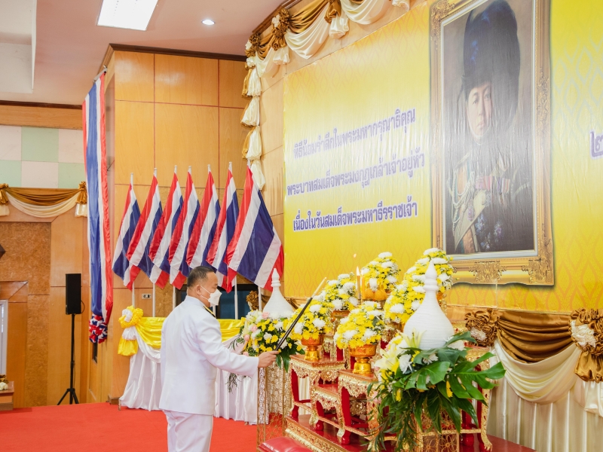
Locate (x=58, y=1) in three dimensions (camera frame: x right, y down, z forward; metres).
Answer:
(-2.83, -2.62, 7.73)

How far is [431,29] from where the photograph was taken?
5055 mm

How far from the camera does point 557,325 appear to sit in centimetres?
382

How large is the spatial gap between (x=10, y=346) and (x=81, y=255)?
85.1 inches

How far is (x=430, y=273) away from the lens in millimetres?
3287

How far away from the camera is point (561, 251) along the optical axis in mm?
3894

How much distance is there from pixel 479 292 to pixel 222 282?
3956 millimetres

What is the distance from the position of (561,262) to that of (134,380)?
581 cm

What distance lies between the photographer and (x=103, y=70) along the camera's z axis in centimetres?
959

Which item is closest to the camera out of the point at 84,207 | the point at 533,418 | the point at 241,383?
the point at 533,418

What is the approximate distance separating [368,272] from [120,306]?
5.13m

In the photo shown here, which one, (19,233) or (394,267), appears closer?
(394,267)

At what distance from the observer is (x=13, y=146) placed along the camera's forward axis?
40.7 feet

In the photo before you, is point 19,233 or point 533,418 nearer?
point 533,418

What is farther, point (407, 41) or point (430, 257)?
point (407, 41)

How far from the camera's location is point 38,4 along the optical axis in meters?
7.82

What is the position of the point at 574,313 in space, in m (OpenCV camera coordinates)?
(1.52, 0.48, 3.64)

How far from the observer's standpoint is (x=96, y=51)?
31.2 ft

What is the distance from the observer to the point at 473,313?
4443mm

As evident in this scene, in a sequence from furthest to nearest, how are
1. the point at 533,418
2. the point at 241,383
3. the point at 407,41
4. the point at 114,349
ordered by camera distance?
the point at 114,349
the point at 241,383
the point at 407,41
the point at 533,418

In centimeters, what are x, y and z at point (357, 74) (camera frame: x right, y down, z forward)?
(52, -140, 607)

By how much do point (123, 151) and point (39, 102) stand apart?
185 inches

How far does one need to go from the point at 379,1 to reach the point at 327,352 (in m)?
2.97
